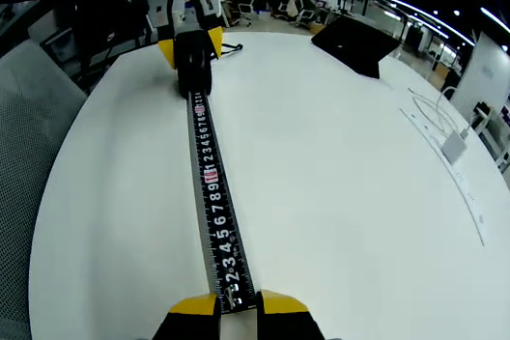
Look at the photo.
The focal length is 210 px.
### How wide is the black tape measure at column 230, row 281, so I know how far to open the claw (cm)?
About 2.6 centimetres

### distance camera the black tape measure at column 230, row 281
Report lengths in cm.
About 11.9 centimetres

